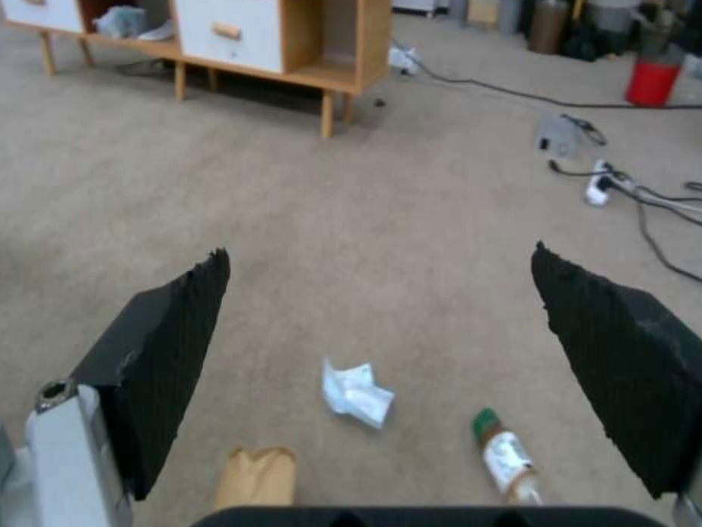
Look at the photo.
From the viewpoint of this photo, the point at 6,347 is 647 mm away.
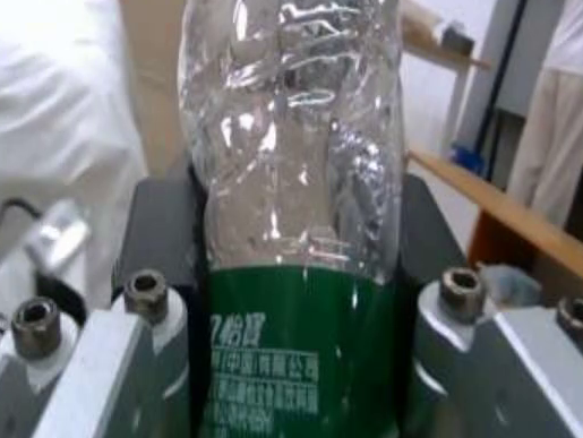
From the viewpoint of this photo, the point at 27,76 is 638 mm away.
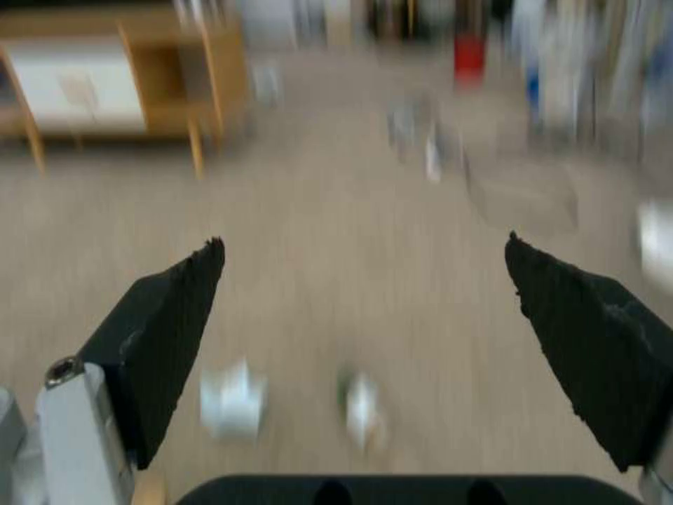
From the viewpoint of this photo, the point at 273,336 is 662 mm away.
